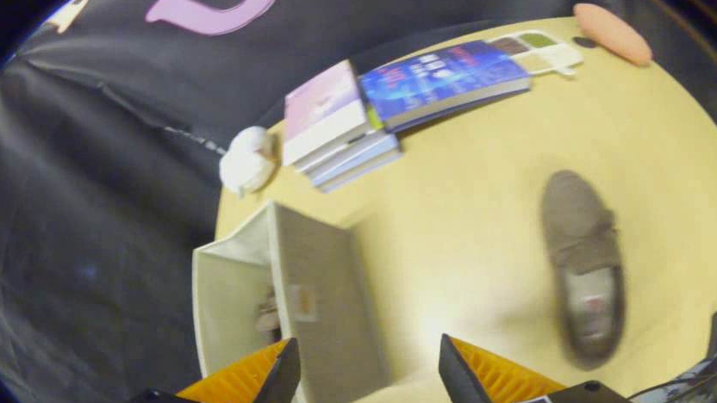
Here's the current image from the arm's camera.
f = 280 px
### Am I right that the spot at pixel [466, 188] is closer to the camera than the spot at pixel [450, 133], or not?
yes

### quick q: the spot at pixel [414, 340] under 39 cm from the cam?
yes

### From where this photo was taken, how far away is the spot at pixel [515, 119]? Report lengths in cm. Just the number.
37.2

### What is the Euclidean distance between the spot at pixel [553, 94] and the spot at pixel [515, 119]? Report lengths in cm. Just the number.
9.9

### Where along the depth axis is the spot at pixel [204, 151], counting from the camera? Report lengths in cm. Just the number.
91.4

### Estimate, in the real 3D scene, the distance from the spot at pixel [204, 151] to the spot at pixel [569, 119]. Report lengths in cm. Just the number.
105.3

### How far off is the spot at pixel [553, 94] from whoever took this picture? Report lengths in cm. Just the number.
35.0

